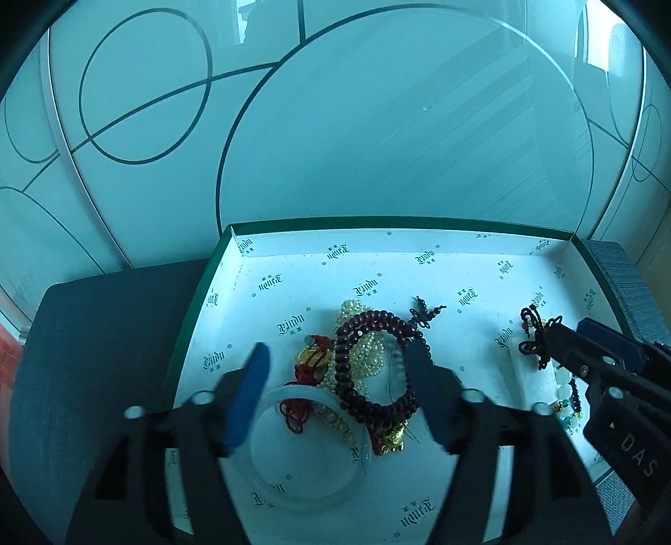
Do you think the surface at <373, 432> or the surface at <169, 355> is closer to the camera?

The surface at <373, 432>

what is distance of the surface at <180, 349> to the camera
In cm, please.

12.1 centimetres

When you look at this photo, can you tell me which of the two, the surface at <503, 455> or the surface at <490, 115>, is positioned farther away from the camera that took it?

The surface at <490, 115>

How far is the surface at <180, 349> away from the surface at <503, 455>? In cm, please.

19.4 centimetres

Give the depth of the surface at <329, 223> relative to the camera. In cm, please.

18.7 centimetres

For the log: distance between the surface at <154, 388> and the surface at <329, 223>? In cm, please.

17.6 centimetres

Find the depth of the surface at <154, 388>. In cm, please.

13.2 centimetres

